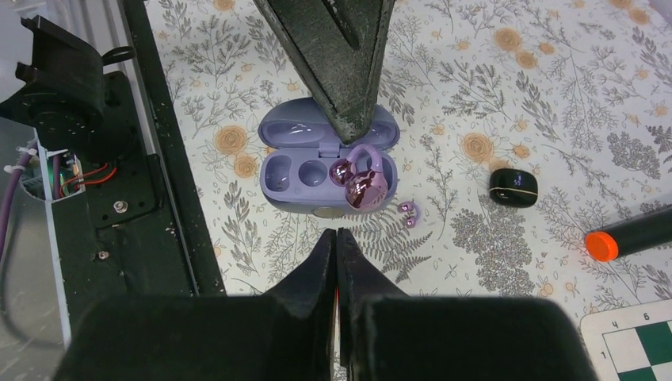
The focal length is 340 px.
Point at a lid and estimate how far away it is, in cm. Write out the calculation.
Pixel: (601, 242)
Edge pixels: (597, 232), (606, 261)
Size in the image = sqrt((606 - 597)^2 + (261 - 232)^2) = 30 px
Real size: about 3.2 cm
Distance from the camera = focal length * real size / size in the image = 340 * 3.2 / 30 = 36.3 cm
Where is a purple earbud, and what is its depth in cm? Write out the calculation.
Pixel: (364, 182)
Edge pixels: (347, 155), (381, 201)
Size in the image = sqrt((381 - 347)^2 + (201 - 155)^2) = 57 px
Real size: about 2.6 cm
Distance from the camera = focal length * real size / size in the image = 340 * 2.6 / 57 = 15.5 cm
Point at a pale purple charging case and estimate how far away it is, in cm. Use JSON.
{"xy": [299, 190], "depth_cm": 15.6}
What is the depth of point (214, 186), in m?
0.398
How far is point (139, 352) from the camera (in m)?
0.031
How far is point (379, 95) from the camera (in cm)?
44.4
